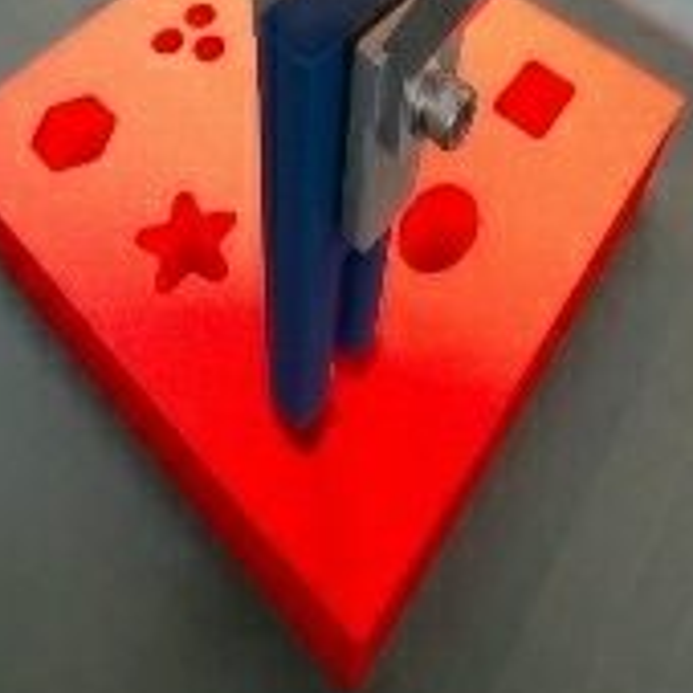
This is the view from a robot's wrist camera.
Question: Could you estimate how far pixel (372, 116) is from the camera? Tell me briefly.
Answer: 10.8 cm or so.

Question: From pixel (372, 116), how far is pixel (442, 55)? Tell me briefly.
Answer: approx 1.4 cm

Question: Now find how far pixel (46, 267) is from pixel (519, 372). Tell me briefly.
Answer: It's about 16.9 cm.

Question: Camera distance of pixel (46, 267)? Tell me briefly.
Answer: 22.4 cm or so.

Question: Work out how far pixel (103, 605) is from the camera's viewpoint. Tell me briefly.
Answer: Estimated at 22.3 cm.

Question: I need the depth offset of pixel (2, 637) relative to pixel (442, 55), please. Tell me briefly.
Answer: 11.2 cm, approximately.

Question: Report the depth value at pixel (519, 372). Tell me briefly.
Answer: I'd estimate 21.7 cm.

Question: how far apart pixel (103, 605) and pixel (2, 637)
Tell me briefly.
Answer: roughly 3.5 cm

